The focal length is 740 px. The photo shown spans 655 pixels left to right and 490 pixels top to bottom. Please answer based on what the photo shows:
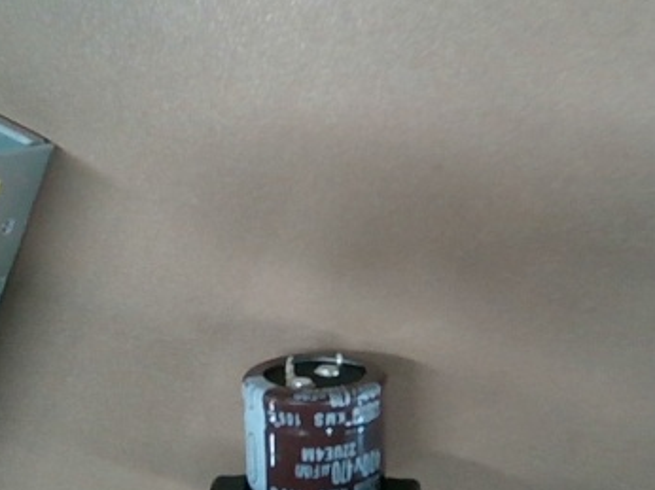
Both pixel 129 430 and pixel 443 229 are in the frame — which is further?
pixel 129 430

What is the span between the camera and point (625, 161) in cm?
15.3

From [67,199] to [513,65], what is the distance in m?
0.106

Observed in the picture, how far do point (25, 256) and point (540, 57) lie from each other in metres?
0.128

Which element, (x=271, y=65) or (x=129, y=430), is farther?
(x=129, y=430)

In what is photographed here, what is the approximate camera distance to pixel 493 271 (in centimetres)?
16.3

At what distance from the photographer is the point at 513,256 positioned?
0.161 meters

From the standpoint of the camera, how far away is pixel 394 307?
0.552 ft

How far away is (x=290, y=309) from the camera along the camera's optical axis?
17.3cm

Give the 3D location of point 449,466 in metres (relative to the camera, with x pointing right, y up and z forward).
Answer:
(0.029, -0.053, 0.174)

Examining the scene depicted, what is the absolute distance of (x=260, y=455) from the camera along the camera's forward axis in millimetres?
146

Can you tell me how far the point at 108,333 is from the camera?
7.15 inches

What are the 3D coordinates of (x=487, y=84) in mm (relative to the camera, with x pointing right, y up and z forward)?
(34, 34, 155)

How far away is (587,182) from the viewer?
15.5cm

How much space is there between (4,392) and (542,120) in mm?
148

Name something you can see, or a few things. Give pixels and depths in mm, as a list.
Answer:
- electrolytic capacitor (317, 470): 141 mm

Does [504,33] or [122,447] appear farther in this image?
[122,447]

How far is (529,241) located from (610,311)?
0.079 ft
